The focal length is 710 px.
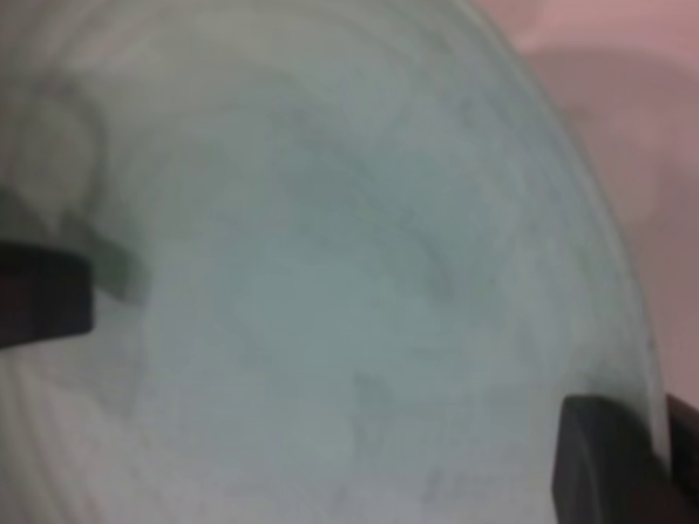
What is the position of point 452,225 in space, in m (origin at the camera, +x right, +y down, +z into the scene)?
(0.021, -0.008, 0.148)

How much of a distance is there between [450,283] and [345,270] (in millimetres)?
27

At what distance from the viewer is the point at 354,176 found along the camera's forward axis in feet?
0.527

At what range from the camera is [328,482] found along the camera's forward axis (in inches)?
6.68

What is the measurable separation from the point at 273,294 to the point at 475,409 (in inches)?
2.32

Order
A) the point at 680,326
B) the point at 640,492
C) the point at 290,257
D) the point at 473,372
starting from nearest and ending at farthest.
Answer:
the point at 640,492
the point at 473,372
the point at 290,257
the point at 680,326

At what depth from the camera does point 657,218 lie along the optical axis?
0.675ft

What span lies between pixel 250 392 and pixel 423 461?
52mm

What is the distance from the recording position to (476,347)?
0.147 meters

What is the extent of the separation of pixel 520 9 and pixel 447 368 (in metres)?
0.147

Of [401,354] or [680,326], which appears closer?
[401,354]

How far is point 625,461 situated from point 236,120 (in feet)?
0.390

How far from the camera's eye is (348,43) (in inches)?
6.09

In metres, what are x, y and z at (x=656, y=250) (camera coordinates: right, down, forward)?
(0.086, -0.003, 0.205)

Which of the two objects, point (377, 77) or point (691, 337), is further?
point (691, 337)

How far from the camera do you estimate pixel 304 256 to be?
17.1cm

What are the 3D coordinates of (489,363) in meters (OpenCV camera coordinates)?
(0.028, 0.021, 0.145)

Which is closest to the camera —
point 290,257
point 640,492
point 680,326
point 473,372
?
point 640,492

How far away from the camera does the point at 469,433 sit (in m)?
0.147

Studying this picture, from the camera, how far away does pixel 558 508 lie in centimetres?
12.2

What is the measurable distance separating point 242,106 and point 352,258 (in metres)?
0.047

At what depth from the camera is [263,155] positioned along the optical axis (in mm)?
174

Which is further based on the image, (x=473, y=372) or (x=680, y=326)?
(x=680, y=326)
